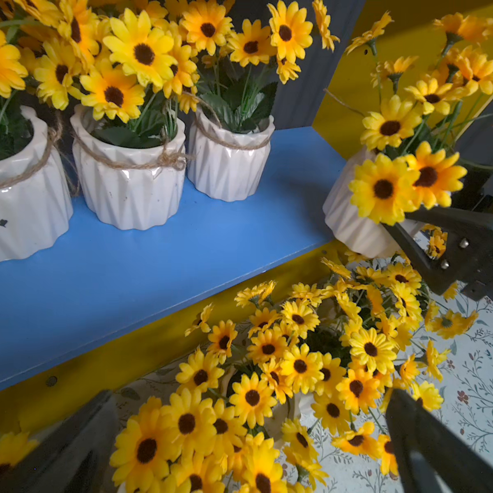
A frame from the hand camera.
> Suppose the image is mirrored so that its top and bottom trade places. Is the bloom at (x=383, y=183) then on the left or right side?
right
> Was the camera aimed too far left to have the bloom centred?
yes
